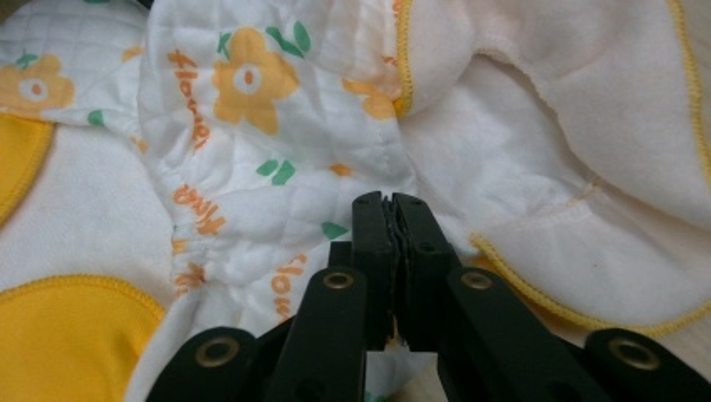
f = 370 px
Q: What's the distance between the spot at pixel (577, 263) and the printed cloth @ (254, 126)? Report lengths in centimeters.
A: about 10.7 cm
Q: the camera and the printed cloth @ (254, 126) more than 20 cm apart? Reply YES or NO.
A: NO
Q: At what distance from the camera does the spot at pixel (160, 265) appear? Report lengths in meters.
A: about 0.095 m
